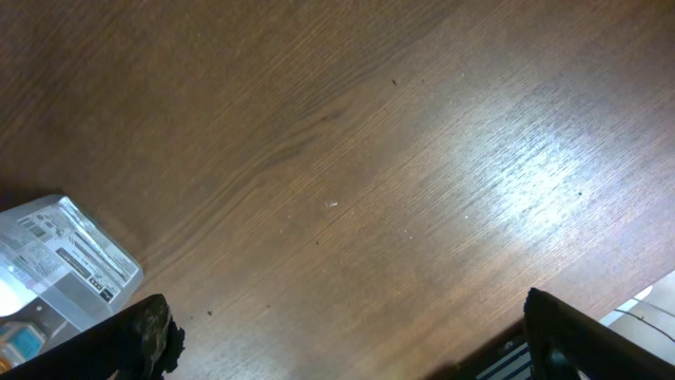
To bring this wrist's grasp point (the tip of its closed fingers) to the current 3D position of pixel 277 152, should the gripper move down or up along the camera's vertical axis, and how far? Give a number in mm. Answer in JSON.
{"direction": "up", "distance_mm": 68}

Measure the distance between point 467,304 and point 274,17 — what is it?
34.4cm

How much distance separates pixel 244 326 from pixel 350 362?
128 millimetres

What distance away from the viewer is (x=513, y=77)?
30.2 centimetres

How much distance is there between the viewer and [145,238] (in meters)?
0.33

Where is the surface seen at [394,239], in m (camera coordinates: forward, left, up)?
(0.345, -0.061, -0.051)

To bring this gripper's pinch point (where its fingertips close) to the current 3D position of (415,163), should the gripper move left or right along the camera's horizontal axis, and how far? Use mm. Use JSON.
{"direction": "right", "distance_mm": 76}

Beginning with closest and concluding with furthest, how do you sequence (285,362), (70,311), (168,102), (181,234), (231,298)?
(70,311) → (168,102) → (181,234) → (231,298) → (285,362)

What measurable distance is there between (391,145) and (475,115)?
0.08m

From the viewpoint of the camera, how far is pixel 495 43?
29.3 cm

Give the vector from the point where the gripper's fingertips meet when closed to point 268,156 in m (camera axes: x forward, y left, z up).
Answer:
(0.216, 0.060, 0.064)

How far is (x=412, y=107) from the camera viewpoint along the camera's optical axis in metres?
0.30

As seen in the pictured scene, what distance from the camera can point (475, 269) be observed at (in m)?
0.36

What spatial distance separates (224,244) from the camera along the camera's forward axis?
0.34 metres

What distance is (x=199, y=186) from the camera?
316 millimetres

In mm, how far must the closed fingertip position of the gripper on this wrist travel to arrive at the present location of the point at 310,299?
279

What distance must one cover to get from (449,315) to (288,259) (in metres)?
0.19

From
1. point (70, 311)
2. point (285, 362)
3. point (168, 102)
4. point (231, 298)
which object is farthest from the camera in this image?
point (285, 362)

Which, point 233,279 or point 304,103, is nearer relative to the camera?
point 304,103

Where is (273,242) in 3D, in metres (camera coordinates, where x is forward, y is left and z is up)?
(0.337, 0.060, -0.053)

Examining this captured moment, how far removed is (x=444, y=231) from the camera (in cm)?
34.5

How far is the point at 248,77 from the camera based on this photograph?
0.29 metres

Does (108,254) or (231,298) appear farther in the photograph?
(231,298)

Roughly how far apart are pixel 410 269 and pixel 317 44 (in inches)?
9.28

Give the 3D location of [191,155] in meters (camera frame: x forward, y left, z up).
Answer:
(0.307, 0.128, 0.030)

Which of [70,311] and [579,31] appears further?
[579,31]

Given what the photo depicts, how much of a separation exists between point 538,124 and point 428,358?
28.0 centimetres
